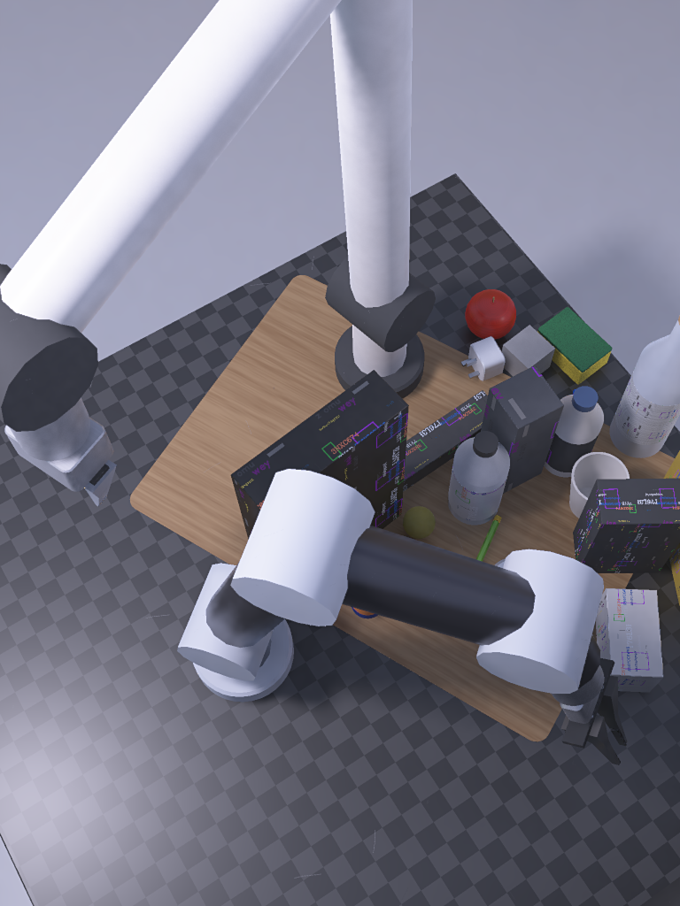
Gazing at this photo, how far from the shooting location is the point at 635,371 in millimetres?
1371

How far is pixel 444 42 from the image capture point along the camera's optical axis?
8.816 feet

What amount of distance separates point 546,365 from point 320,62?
143.1 cm

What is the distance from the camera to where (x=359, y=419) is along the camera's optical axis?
1.187 m

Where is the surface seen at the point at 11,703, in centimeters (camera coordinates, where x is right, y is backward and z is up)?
(-41.1, -137.4, -31.4)

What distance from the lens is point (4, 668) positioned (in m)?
1.394

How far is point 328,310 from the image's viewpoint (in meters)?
1.615

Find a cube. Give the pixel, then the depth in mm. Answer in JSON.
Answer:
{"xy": [527, 352], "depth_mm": 1517}

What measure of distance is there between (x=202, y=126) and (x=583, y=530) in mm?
754

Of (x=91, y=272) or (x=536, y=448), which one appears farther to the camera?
(x=536, y=448)

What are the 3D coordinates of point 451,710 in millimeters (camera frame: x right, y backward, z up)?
(137, -1357, -317)

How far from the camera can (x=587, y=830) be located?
129.2 cm

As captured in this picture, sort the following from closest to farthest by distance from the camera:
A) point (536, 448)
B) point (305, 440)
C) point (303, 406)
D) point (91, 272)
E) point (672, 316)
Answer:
point (91, 272) → point (305, 440) → point (536, 448) → point (303, 406) → point (672, 316)

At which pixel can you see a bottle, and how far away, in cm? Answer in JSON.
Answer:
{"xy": [478, 479], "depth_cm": 134.5}

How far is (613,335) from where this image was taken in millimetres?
2313

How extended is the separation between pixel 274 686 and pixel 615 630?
420 millimetres

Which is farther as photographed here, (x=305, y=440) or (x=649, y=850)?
(x=649, y=850)

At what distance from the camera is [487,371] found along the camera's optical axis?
152.8cm

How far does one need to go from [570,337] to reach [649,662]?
476mm
